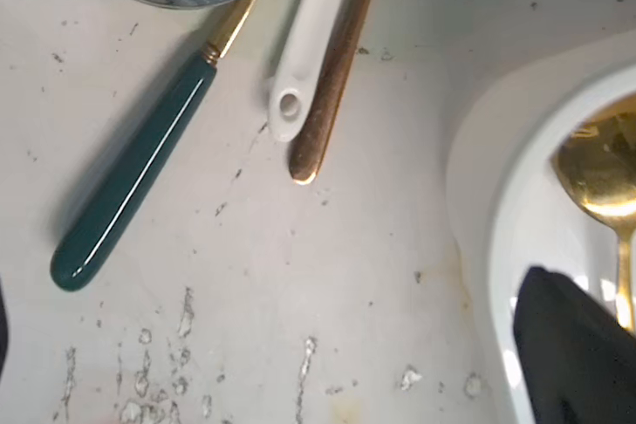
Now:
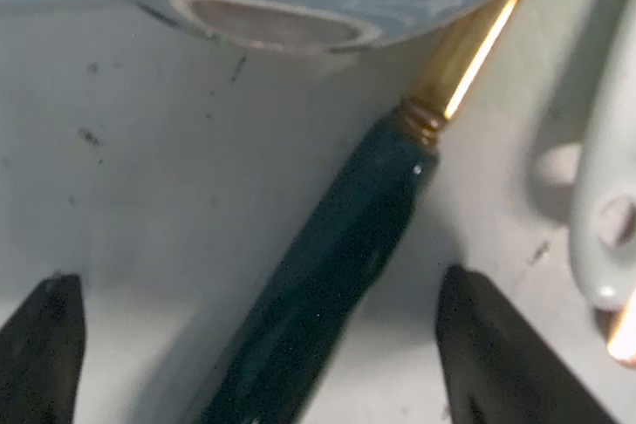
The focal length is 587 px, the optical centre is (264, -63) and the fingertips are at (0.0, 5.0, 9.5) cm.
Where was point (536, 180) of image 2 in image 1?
[263, 91]
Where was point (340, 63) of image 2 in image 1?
[178, 28]
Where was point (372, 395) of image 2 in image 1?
[181, 202]
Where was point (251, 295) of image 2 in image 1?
[124, 140]
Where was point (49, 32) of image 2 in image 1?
[45, 4]
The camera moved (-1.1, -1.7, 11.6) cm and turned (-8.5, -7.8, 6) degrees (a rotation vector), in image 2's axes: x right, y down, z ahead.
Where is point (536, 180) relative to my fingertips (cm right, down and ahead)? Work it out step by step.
In image 1: (263, 91)
Lens distortion: small
Without the rotation = (263, 91) rotated by (8.5, 7.8, -6) degrees = (354, -3)
Shift in y = -3 − 180 = -183 px
Pixels from centre = -3 − (-63) = 60 px
Depth = (focal length × move down − pixels from centre × move ahead) / shift = (587 × (-1.7) − 60 × 11.6) / (-183) = (-997.9 − 696) / (-183) = -1693.9 / (-183) = 9.3 cm
Right of the camera ≈ 4.3 cm
Down from the camera ≈ 3.6 cm
Offset = (right, down, depth) − fingertips = (4.3, 3.6, 9.3) − (0.0, 5.0, 9.5) = (4.3, -1.4, -0.2) cm
Would the fingertips close on that exact spot? maybe
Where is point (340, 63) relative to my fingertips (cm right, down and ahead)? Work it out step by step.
In image 1: (178, 28)
Lens distortion: small
Without the rotation = (178, 28) rotated by (8.5, 7.8, -6) degrees = (264, -56)
Shift in y = -56 − 63 = -119 px
Pixels from centre = -56 − (-63) = 7 px
Depth = (focal length × move down − pixels from centre × move ahead) / shift = (587 × (-1.7) − 7 × 11.6) / (-119) = (-997.9 − 81.2) / (-119) = -1079.1 / (-119) = 9.1 cm
Right of the camera ≈ 1.2 cm
Down from the camera ≈ 1.8 cm
Offset = (right, down, depth) − fingertips = (1.2, 1.8, 9.1) − (0.0, 5.0, 9.5) = (1.2, -3.2, -0.4) cm
Would the fingertips close on that exact spot? no
